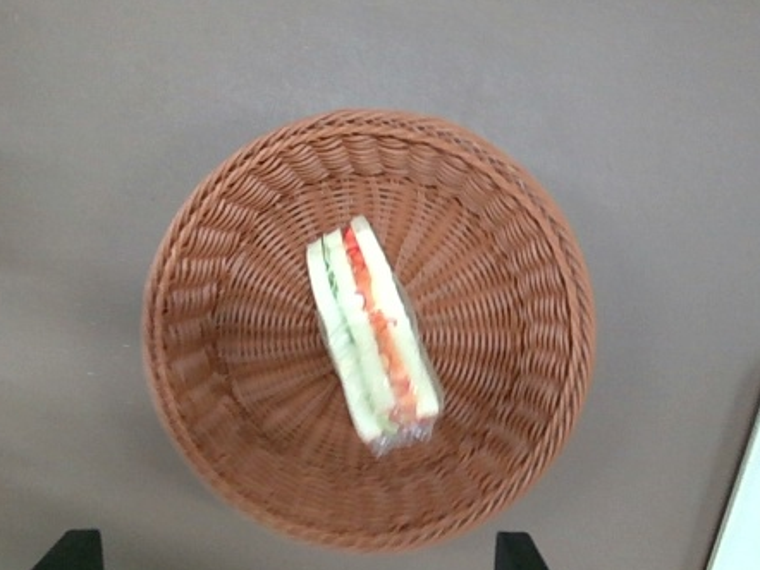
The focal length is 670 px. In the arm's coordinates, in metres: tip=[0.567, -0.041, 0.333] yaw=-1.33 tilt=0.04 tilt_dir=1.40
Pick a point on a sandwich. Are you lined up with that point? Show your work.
Sandwich: pixel (373, 337)
Going straight down, the gripper lands at: (344, 360)
Gap right in the picture: about 0.016 m
Gap up in the picture: about 0.012 m
Picture right, in the arm's axes = (cos(yaw), sin(yaw)) = (cos(-1.33), sin(-1.33)) = (0.238, -0.971)
Picture up, in the arm's axes = (-sin(yaw), cos(yaw)) = (0.971, 0.238)
Move = gap right * picture right + gap up * picture up = 0.016 * (0.238, -0.971) + 0.012 * (0.971, 0.238) = (0.015, -0.013) m
Goal = tip + move = (0.567, -0.041) + (0.015, -0.013) = (0.582, -0.054) m
Distance to move = sqrt(0.015^2 + (-0.013)^2) = 0.01985 m
Lined up (within 0.02 m)? 0.01985 < 0.02, so yes
